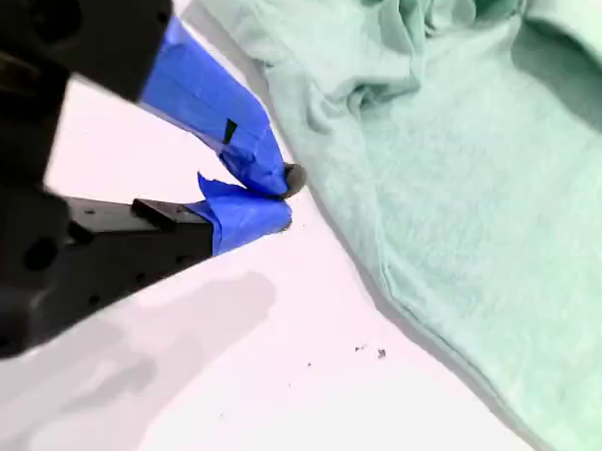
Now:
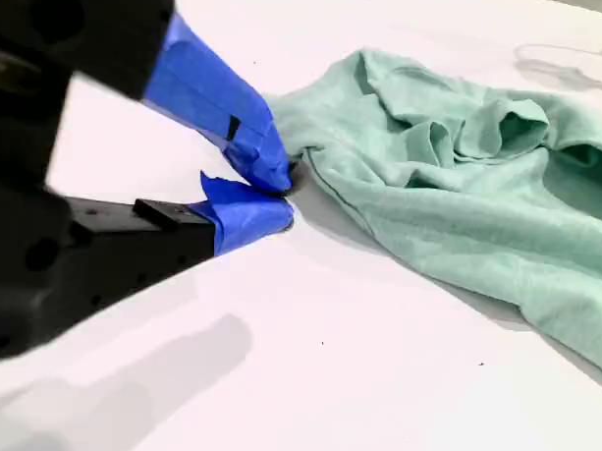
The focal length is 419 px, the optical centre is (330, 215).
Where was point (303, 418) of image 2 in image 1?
[282, 313]
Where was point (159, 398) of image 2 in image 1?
[164, 307]
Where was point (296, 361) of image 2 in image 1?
[273, 271]
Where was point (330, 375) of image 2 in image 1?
[302, 281]
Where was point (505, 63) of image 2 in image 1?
out of view
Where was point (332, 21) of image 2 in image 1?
out of view
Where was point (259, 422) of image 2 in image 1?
[247, 319]
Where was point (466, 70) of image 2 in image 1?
out of view
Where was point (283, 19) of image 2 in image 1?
out of view
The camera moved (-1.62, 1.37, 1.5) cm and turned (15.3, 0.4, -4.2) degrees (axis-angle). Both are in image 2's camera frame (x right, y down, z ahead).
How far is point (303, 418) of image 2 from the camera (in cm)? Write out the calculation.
Same point in image 1: (282, 313)
Lens distortion: too large to triangulate
Depth by eye ≈ 13.2 cm
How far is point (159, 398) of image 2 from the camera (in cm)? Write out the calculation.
Same point in image 1: (164, 307)
Lens distortion: too large to triangulate
Depth by eye ≈ 13.3 cm
